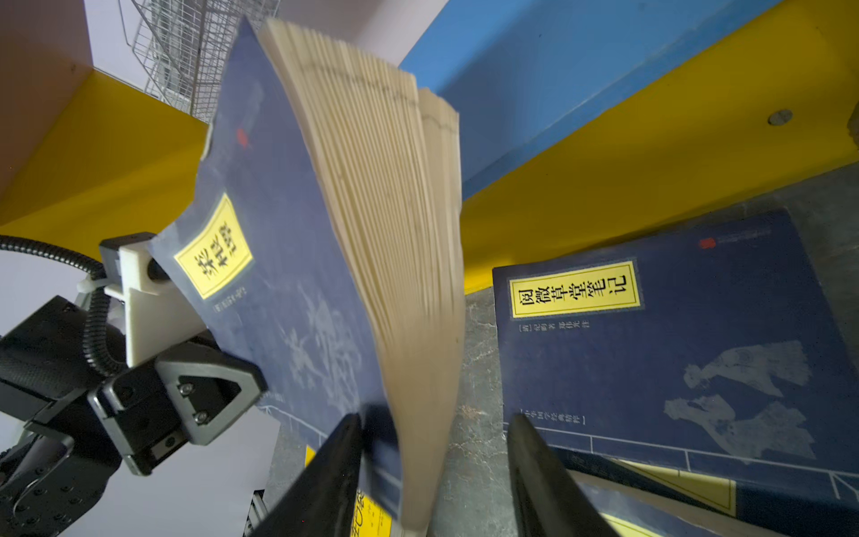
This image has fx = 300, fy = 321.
If the top book near (311, 250) stays put, which way does the navy book near (675, 360) go to reach it, right or left?
left
Ignoring left and right, is the navy book near (675, 360) up or down from the top book near (311, 250) in the picture?
down
The yellow label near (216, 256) left of gripper? Return a boolean.
True
When the navy book near (675, 360) is moved to the yellow label, is the motion up or down in the image?
up
Is the yellow label farther from the camera or closer to it than the top book near (311, 250)?
farther
Is the navy book near (675, 360) at a smaller or larger distance from the camera than the top book near (311, 250)? Say closer or farther.
farther
